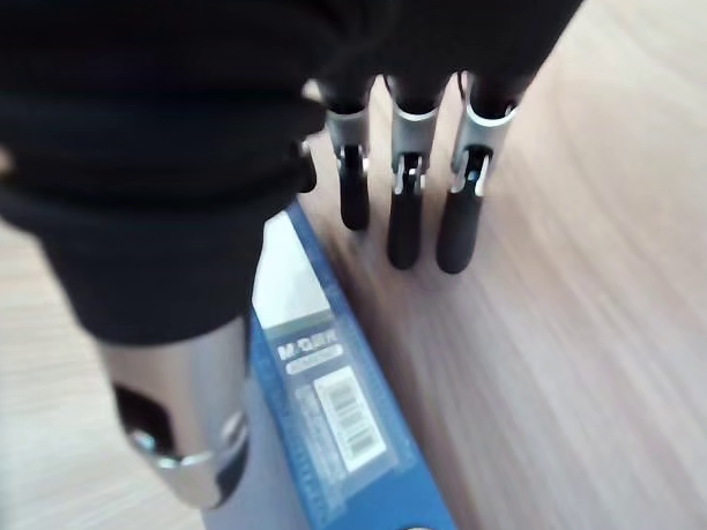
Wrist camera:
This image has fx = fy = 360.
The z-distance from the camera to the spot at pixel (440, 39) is 3.1in.
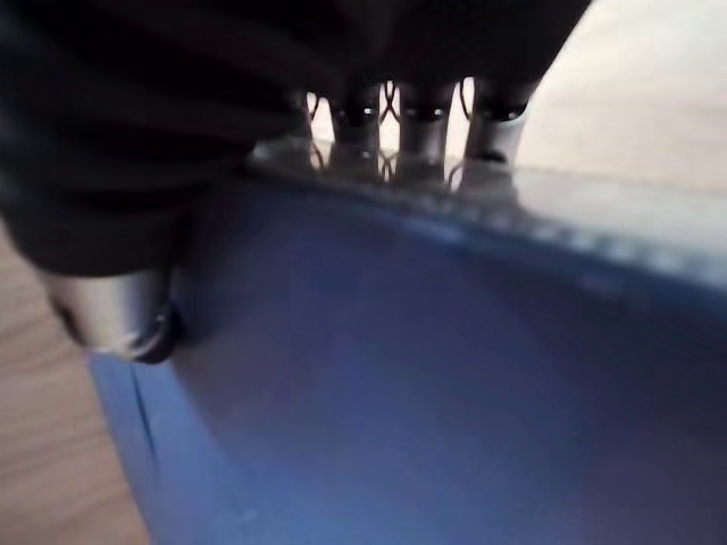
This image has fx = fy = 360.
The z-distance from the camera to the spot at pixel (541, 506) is 2.0in.
